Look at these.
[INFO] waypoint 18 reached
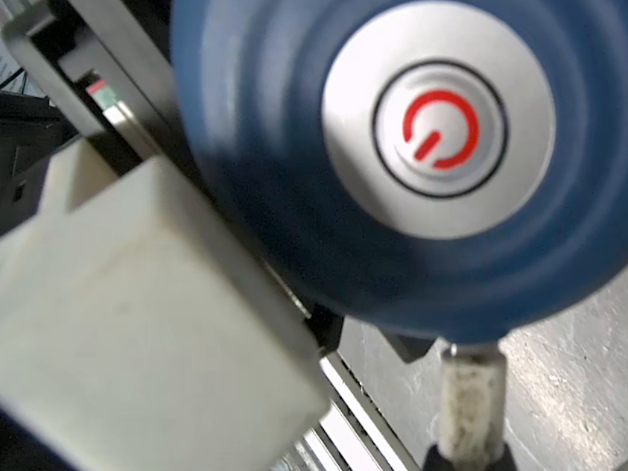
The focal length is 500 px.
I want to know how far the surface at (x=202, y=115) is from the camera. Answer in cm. 7.4 cm
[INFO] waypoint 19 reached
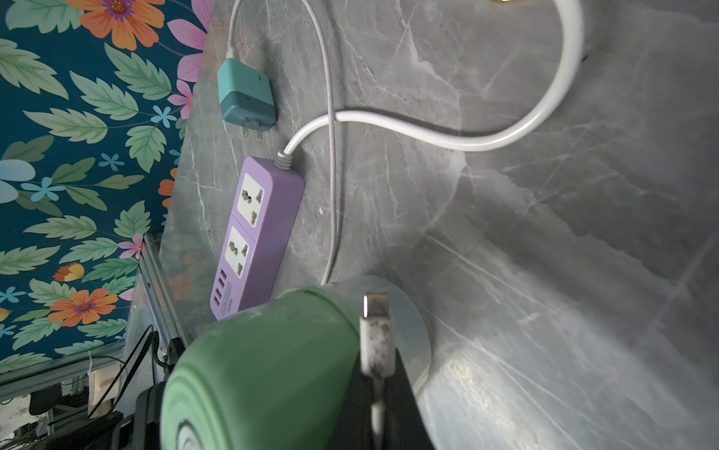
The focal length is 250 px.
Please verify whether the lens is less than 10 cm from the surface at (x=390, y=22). no
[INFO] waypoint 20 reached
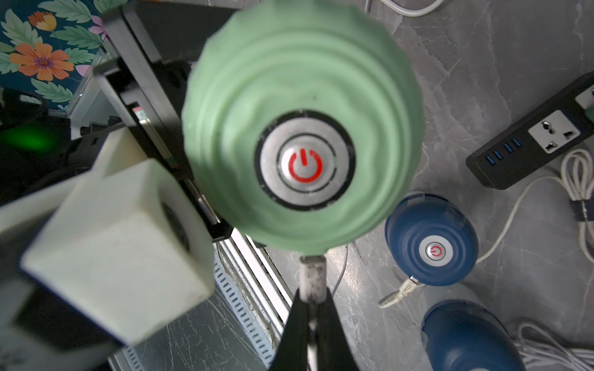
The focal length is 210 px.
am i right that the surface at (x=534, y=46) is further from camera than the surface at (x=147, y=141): yes
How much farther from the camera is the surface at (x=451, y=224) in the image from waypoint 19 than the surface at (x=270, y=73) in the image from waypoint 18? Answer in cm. 8.0 cm
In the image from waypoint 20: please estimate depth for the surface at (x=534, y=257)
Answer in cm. 27.2 cm
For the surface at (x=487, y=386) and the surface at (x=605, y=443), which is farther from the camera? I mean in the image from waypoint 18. the surface at (x=605, y=443)
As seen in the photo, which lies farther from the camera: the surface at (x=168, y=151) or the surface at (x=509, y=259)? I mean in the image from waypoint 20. the surface at (x=509, y=259)
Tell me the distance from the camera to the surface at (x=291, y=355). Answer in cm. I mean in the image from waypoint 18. 6.6 cm
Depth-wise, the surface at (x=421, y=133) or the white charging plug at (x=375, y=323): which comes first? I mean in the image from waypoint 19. the white charging plug at (x=375, y=323)
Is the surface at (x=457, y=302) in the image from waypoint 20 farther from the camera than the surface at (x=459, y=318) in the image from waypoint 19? yes
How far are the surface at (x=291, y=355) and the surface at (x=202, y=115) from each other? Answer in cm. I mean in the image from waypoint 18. 3.3 cm
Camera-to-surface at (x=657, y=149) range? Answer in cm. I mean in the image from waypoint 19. 9.9 cm
